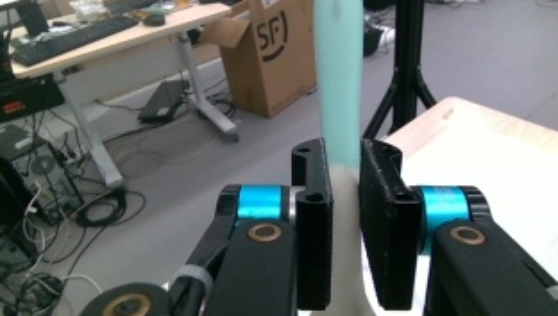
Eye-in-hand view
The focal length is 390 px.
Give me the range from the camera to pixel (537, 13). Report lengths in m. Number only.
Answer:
2.87
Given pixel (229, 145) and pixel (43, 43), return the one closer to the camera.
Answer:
pixel (43, 43)
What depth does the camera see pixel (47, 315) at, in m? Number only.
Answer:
1.32
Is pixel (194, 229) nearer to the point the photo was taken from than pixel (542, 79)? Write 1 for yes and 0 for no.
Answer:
1
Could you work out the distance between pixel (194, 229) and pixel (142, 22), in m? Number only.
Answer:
0.85
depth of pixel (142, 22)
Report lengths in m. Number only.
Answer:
1.58
